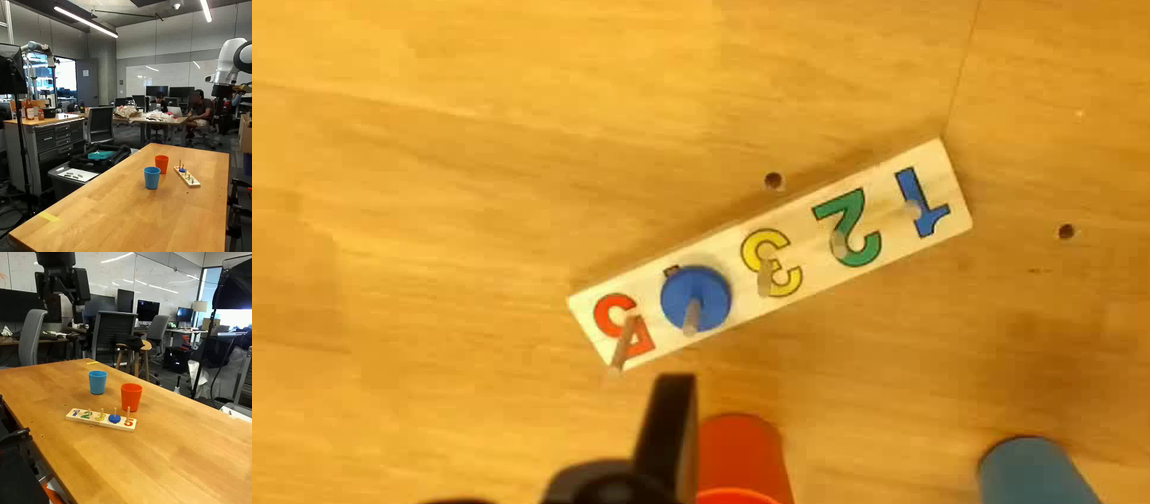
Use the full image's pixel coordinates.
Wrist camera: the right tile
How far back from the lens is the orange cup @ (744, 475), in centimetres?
About 45.3 cm.
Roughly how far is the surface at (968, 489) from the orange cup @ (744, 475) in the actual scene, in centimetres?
About 16.5 cm.
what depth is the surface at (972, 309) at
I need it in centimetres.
About 47.7 cm.
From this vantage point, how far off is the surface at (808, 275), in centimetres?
About 47.6 cm.
